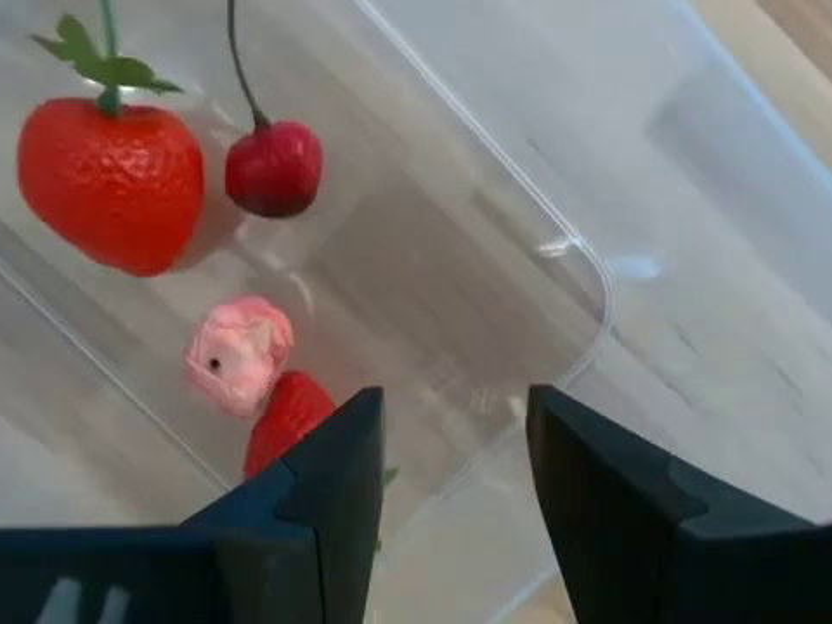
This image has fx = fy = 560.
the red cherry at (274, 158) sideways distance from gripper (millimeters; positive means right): -44
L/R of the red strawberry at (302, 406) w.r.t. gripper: left
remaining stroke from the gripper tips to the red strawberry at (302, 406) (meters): 0.034
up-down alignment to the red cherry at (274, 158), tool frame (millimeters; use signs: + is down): -43
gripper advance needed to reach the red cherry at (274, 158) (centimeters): 4.9
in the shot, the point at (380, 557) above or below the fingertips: below
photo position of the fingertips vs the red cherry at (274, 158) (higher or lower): lower
